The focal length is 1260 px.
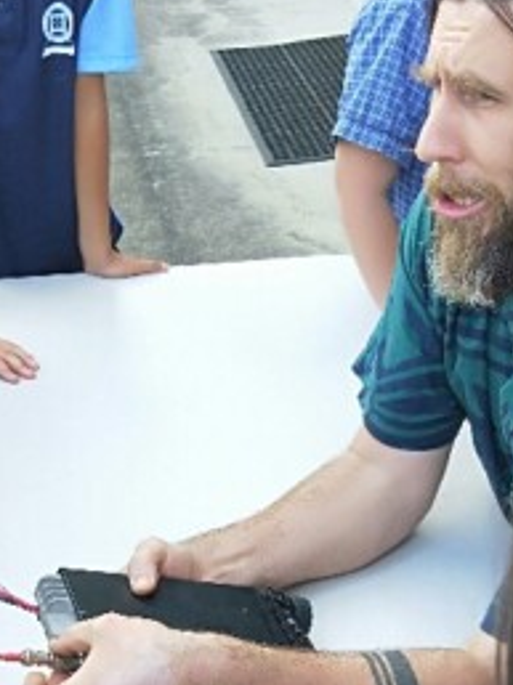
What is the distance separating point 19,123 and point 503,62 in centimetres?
122

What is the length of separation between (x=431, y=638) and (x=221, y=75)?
198 inches

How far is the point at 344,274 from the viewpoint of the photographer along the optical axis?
90.5 inches

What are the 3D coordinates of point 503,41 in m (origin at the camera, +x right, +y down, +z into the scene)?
(0.28, -0.33, 1.46)

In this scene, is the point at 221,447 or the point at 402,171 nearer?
the point at 221,447

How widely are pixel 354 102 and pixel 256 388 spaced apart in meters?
0.55

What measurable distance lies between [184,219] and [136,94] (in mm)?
1377

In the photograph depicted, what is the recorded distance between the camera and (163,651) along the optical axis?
3.91ft

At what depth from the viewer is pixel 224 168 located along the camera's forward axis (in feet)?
16.9

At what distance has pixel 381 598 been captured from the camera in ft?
4.82

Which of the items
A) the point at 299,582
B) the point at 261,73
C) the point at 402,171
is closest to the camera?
the point at 299,582

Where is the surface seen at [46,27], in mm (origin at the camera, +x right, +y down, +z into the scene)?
(-380, -562, 2395)

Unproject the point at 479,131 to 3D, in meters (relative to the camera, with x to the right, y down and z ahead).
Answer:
(0.26, -0.24, 1.50)

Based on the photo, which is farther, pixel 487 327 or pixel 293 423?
pixel 293 423

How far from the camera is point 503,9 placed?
4.84 feet

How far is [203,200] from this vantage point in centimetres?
491

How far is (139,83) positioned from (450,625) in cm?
491

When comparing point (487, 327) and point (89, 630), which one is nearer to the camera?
point (89, 630)

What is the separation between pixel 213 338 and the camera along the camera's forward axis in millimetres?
2040

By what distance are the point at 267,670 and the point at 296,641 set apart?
132 millimetres

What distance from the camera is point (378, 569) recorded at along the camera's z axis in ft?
5.02

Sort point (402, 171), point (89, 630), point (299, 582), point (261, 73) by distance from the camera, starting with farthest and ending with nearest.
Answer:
point (261, 73), point (402, 171), point (299, 582), point (89, 630)

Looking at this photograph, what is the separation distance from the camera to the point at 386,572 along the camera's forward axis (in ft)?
5.00
